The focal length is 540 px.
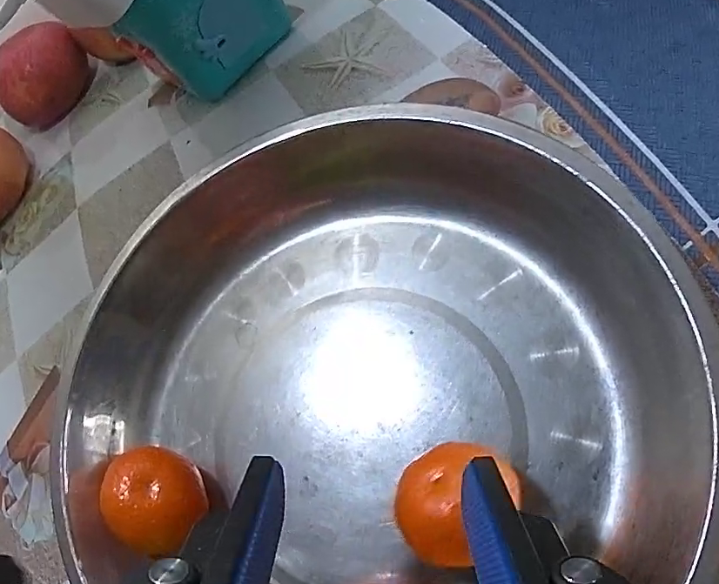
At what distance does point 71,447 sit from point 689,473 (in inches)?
8.43

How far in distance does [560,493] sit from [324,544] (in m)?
0.081

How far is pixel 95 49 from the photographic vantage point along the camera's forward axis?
0.989ft

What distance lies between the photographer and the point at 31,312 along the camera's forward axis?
0.255 m

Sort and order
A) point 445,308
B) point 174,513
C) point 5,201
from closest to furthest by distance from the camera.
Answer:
point 174,513 → point 445,308 → point 5,201

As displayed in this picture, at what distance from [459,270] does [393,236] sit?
2.9 cm

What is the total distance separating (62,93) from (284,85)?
175 mm

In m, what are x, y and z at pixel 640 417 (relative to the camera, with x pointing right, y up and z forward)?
(0.086, -0.037, 0.145)

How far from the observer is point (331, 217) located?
210 millimetres

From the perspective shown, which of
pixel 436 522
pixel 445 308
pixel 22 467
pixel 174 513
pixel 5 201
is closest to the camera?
pixel 436 522

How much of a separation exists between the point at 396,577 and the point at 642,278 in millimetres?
123

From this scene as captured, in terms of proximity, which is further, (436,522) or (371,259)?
(371,259)

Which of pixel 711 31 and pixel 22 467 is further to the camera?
pixel 22 467

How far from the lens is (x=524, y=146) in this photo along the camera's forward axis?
16.4cm

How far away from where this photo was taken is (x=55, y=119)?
12.64 inches

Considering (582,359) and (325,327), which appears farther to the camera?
(325,327)

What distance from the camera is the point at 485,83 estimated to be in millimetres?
217

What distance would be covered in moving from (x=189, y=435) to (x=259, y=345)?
0.046 metres

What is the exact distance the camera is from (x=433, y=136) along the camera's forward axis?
0.594 feet

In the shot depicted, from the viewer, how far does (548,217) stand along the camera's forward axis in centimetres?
16.9

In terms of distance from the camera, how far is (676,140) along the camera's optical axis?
0.598 feet

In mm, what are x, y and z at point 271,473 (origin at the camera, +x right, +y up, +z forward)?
(-19, -39, 111)

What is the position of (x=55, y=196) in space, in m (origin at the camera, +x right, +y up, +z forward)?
(-0.186, 0.062, 0.286)
